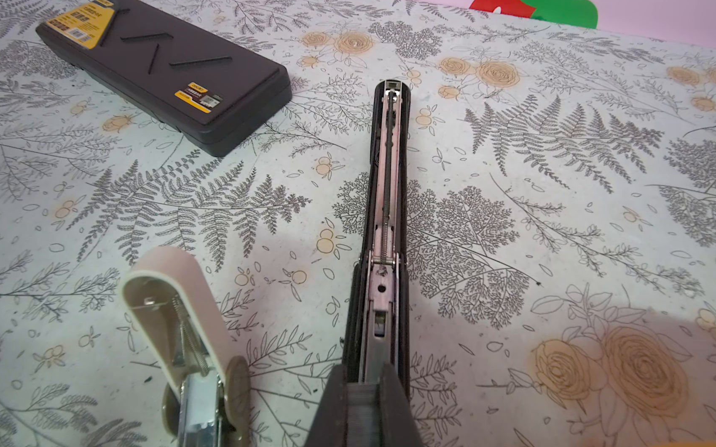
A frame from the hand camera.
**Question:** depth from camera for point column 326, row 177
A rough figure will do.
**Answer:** 21cm

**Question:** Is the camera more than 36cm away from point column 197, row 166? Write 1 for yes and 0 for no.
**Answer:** 0

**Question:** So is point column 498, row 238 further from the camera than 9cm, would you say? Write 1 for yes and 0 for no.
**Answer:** 1

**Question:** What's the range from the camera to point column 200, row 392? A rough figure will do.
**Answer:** 12cm

